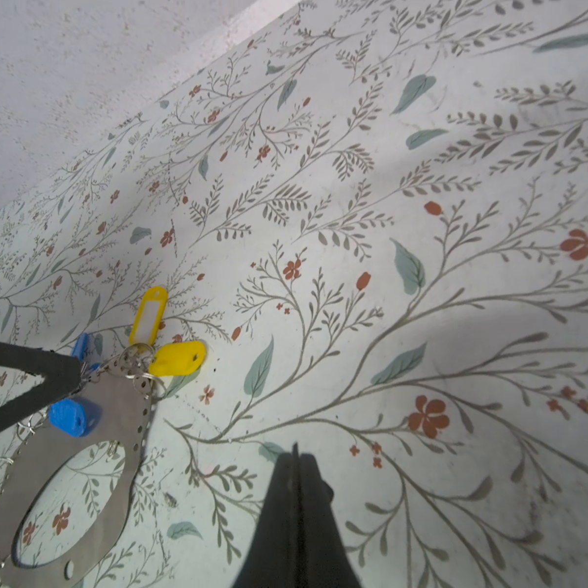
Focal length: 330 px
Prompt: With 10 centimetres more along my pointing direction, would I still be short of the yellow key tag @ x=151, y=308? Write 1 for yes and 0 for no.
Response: 1

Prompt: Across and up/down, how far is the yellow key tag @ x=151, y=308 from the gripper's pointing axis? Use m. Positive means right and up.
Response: (-0.109, -0.041)

